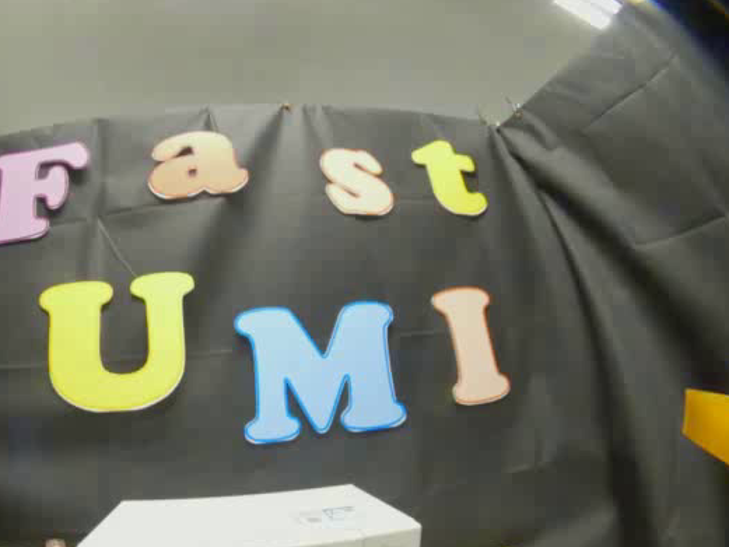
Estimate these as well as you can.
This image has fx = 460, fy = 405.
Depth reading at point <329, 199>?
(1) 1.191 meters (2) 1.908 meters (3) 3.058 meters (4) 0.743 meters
1
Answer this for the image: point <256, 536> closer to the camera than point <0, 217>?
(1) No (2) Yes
2
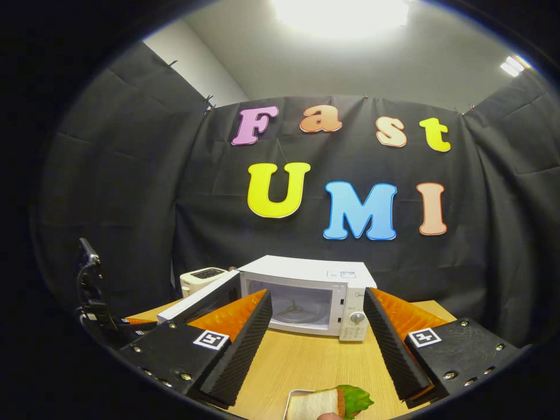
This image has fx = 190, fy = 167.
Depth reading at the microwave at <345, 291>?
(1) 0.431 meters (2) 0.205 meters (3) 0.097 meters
1
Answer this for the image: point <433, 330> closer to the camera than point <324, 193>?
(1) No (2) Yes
2
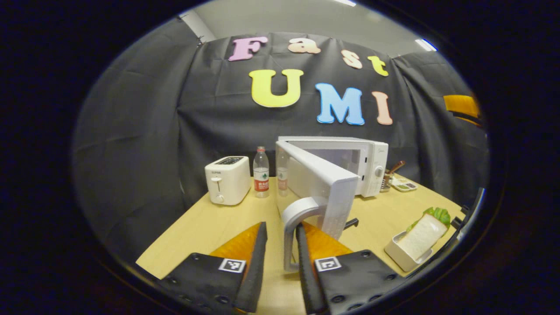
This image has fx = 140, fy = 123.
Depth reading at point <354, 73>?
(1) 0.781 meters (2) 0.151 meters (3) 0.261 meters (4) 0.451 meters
1
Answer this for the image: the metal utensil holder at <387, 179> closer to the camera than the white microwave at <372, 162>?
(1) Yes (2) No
2
